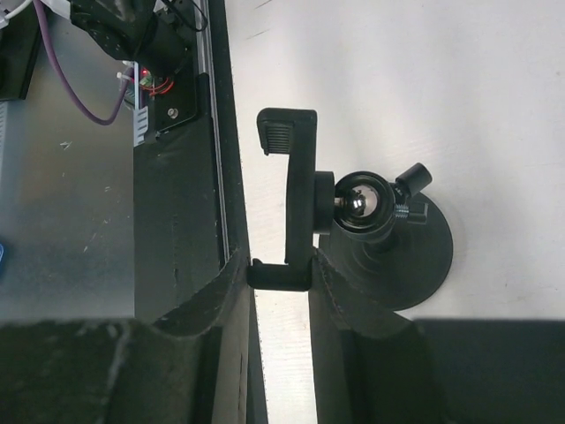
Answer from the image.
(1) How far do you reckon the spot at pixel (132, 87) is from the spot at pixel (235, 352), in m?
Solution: ~0.517 metres
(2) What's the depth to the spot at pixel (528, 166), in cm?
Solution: ~27.5 centimetres
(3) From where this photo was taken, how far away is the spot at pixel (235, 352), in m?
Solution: ~0.087 metres
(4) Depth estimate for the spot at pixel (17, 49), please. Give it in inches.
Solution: ~25.2 inches
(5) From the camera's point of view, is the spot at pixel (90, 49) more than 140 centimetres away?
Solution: no
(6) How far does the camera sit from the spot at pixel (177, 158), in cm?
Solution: ~43.7 centimetres
